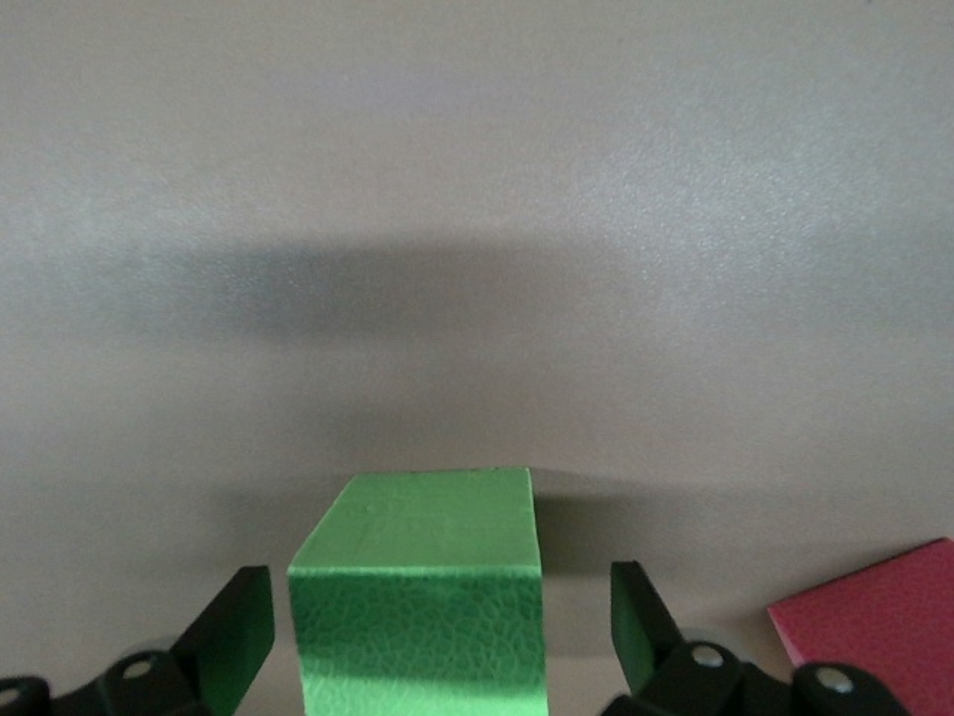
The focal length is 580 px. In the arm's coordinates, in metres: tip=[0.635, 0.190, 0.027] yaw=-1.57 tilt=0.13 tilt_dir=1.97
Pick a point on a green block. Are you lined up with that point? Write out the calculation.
Green block: pixel (415, 582)
Going straight down, the gripper lands at: (442, 570)
Offset right in the image ≈ -0.001 m
Offset up in the image ≈ 0.013 m (measured in the arm's xy plane; from this camera angle, the point appears below the landing spot)
Image right, in the arm's axes = (cos(yaw), sin(yaw)) = (cos(-1.57), sin(-1.57)) = (0.001, -1.000)
Image up, in the arm's axes = (-sin(yaw), cos(yaw)) = (1.000, 0.001)
Move = offset right × image right + offset up × image up = -0.001 × (0.001, -1.000) + 0.013 × (1.000, 0.001) = (0.013, 0.001) m
Target = tip + move = (0.635, 0.190) + (0.013, 0.001) = (0.648, 0.191) m
Distance to move = √(0.013² + 0.001²) = 0.013 m
Lined up (within 0.02 m)? 0.013 < 0.02, so yes
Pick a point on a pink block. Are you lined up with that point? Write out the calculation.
Pink block: pixel (883, 619)
Going straight down, the gripper lands at: (442, 570)
Offset right in the image ≈ 0.125 m
Offset up in the image ≈ -0.016 m
Image right, in the arm's axes = (cos(yaw), sin(yaw)) = (cos(-1.57), sin(-1.57)) = (0.001, -1.000)
Image up, in the arm's axes = (-sin(yaw), cos(yaw)) = (1.000, 0.001)
Move = offset right × image right + offset up × image up = 0.125 × (0.001, -1.000) + (-0.016) × (1.000, 0.001) = (-0.016, -0.125) m
Target = tip + move = (0.635, 0.190) + (-0.016, -0.125) = (0.619, 0.065) m
Distance to move = √((-0.016)² + (-0.125)²) = 0.126 m
Lined up (within 0.02 m)? 0.126 ≥ 0.02, so no
